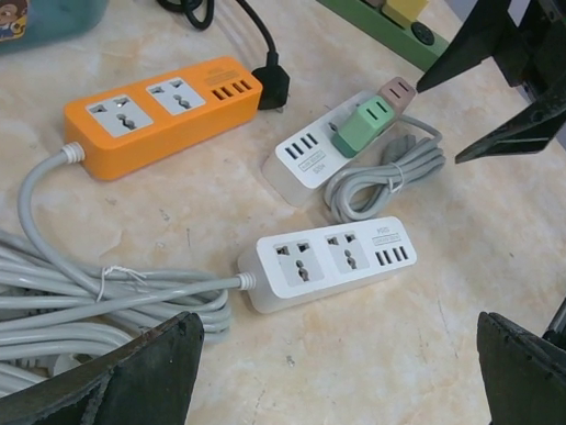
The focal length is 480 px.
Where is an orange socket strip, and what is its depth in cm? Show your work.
Position in the image: (140, 121)
Edge pixels: (153, 78), (175, 152)
Size in pixels = sqrt((175 - 153)^2 + (152 - 78)^2) = 77 px
Actual size ≈ 5.7 cm
Distance from the camera = focal length * actual size / size in pixels = 480 * 5.7 / 77 = 35.5 cm
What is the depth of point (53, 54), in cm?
36.3
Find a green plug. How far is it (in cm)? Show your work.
Position in the image: (370, 120)
Edge pixels: (338, 150), (387, 102)
Size in pixels = sqrt((387 - 338)^2 + (150 - 102)^2) = 69 px
Actual size ≈ 5.9 cm
Distance from the camera = focal length * actual size / size in pixels = 480 * 5.9 / 69 = 41.0 cm
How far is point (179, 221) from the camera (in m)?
0.360
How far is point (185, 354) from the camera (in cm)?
13.6
